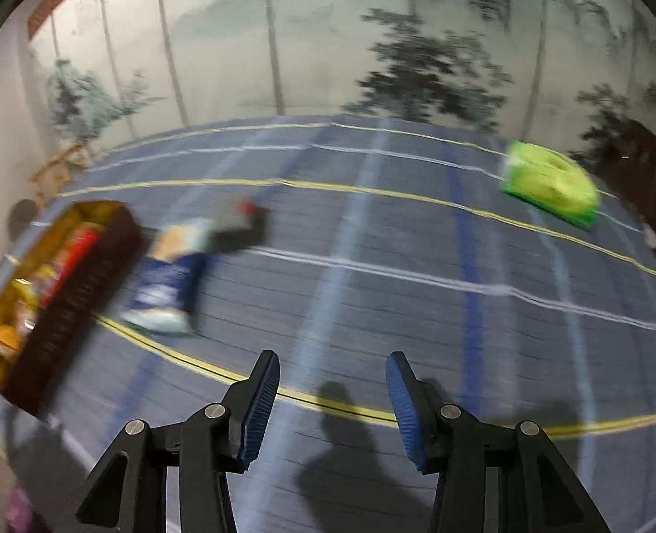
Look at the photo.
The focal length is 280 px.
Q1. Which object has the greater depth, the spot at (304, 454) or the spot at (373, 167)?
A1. the spot at (373, 167)

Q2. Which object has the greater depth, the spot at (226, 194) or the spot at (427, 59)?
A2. the spot at (427, 59)

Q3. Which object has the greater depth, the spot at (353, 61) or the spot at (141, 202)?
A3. the spot at (353, 61)

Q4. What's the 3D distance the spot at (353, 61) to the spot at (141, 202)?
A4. 92.6cm

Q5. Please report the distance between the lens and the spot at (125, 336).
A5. 19.9cm

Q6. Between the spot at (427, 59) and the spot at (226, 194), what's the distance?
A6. 95.2cm

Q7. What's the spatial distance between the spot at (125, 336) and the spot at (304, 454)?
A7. 18.7cm

